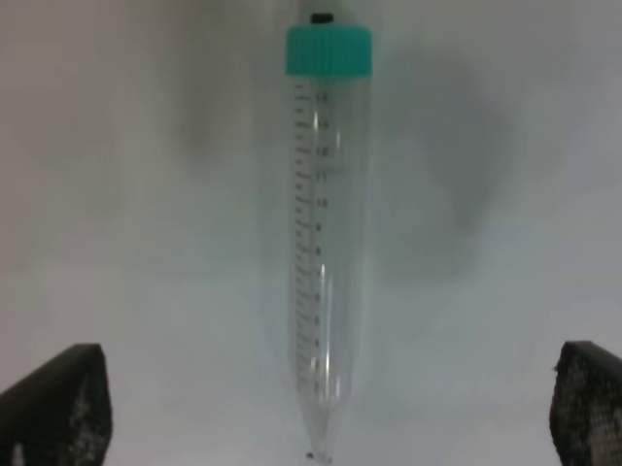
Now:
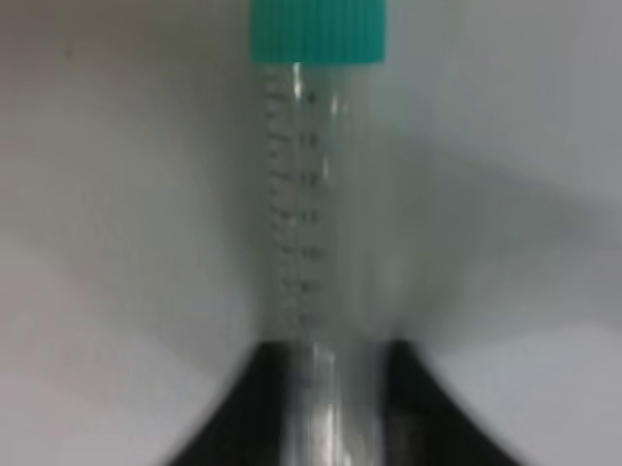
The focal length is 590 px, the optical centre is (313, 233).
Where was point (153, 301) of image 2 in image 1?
[207, 253]
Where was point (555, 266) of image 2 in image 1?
[488, 227]
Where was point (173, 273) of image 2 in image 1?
[222, 232]
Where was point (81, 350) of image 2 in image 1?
[154, 290]
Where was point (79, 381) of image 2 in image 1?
[151, 313]
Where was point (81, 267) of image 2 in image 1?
[158, 228]
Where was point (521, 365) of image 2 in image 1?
[468, 300]
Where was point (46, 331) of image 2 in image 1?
[130, 276]
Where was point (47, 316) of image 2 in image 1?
[131, 265]
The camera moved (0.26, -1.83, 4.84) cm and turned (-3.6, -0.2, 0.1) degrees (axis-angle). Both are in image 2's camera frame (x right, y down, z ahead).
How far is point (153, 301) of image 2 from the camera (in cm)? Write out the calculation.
In image 1: (207, 253)
Lens distortion: small
Corrected for the turn = (207, 253) rotated by (3.6, 0.2, -0.1) degrees = (209, 216)
Shift in y = 216 - 301 = -85 px
Pixels from centre = 216 - 233 = -17 px
Depth = (focal length * move down - pixels from centre * move ahead) / shift = (590 * (-1.83) - (-17) * 4.84) / (-85) = (-1079.7 - (-82.28)) / (-85) = -997.42 / (-85) = 11.7 cm
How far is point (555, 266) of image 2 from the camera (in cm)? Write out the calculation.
In image 1: (488, 227)
Lens distortion: small
Corrected for the turn = (488, 227) rotated by (3.6, 0.2, -0.1) degrees = (491, 190)
Shift in y = 190 - 266 = -76 px
Pixels from centre = 190 - 233 = -43 px
Depth = (focal length * move down - pixels from centre * move ahead) / shift = (590 * (-1.83) - (-43) * 4.84) / (-76) = (-1079.7 - (-208.12)) / (-76) = -871.58 / (-76) = 11.5 cm
